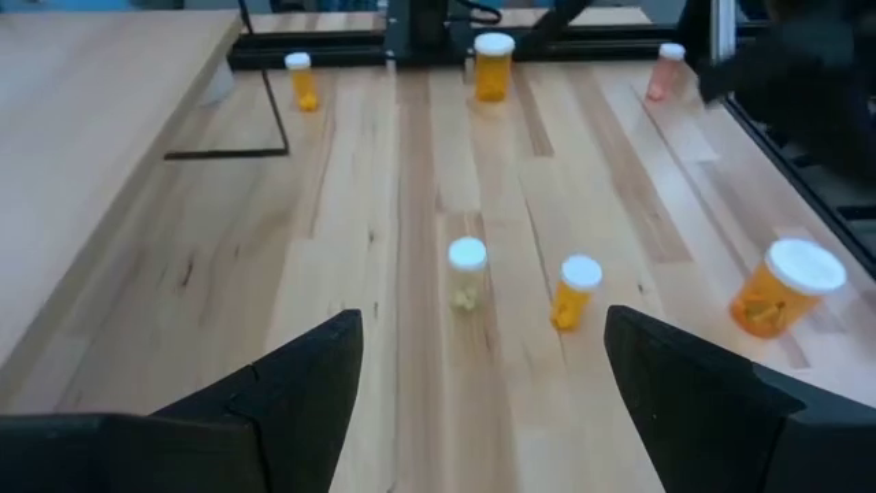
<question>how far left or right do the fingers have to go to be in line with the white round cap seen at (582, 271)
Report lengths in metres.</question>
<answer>0.083 meters right</answer>
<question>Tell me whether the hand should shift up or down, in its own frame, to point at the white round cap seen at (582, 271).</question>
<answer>down</answer>
